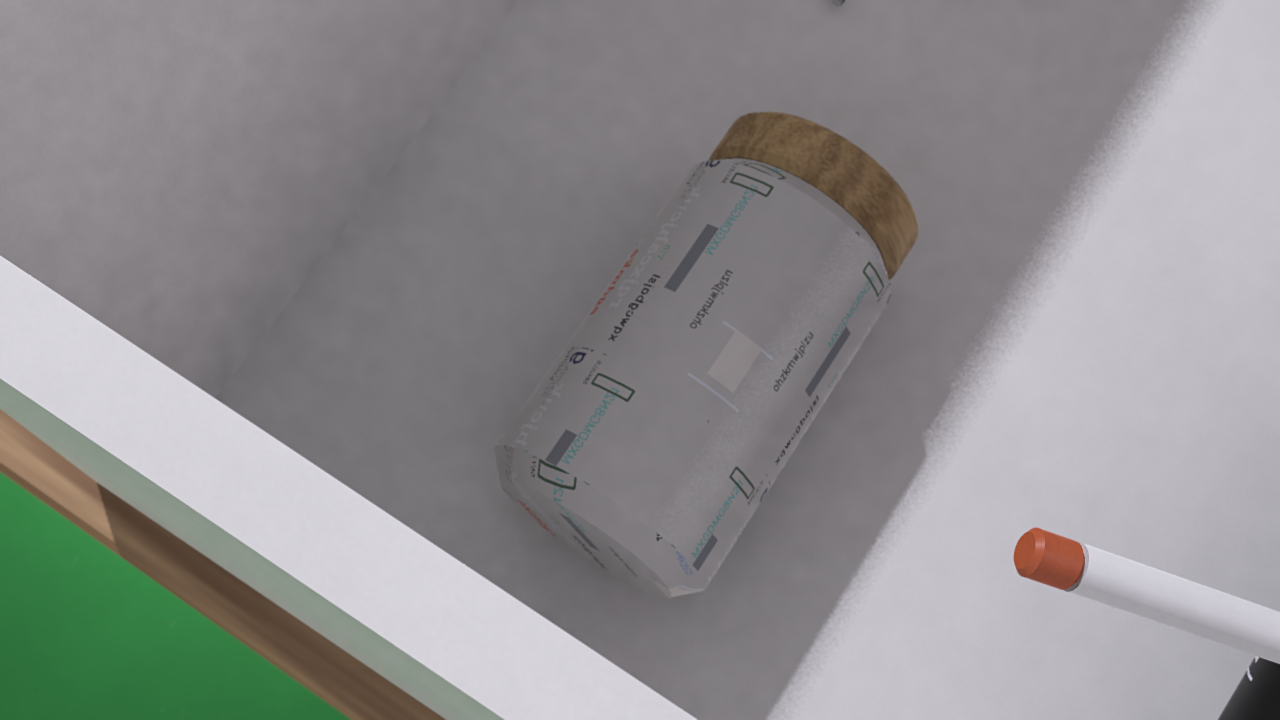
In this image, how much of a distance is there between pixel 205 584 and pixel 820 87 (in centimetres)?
21.7

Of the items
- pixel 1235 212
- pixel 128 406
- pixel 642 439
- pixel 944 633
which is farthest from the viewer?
pixel 1235 212

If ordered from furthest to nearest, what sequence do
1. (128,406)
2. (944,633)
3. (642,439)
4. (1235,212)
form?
(1235,212) → (944,633) → (642,439) → (128,406)

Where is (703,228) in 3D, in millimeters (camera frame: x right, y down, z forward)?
(15, -31, 380)

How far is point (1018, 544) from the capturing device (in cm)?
24.7

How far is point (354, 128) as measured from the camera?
398mm

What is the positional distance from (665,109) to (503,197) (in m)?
0.053

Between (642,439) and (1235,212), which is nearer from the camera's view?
(642,439)

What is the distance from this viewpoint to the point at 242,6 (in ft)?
1.007

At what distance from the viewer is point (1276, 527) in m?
0.426

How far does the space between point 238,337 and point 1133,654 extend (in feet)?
0.808

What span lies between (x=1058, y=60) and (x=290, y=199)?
0.738ft

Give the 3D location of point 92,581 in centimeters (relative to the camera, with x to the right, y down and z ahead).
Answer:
(-37.5, 15.2, 109.0)

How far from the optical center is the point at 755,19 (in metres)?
0.460

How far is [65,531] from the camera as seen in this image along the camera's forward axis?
43.23 inches

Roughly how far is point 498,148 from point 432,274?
41mm

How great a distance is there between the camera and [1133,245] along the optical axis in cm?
44.7

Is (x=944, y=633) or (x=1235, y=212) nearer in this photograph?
(x=944, y=633)

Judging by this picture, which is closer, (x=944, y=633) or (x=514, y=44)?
(x=944, y=633)

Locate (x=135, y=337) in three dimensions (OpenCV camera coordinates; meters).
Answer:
(-0.112, -0.005, 0.351)

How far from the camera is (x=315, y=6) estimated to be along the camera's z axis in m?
0.337

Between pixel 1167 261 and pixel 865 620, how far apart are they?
5.30 inches

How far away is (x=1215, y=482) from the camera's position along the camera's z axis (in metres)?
0.428
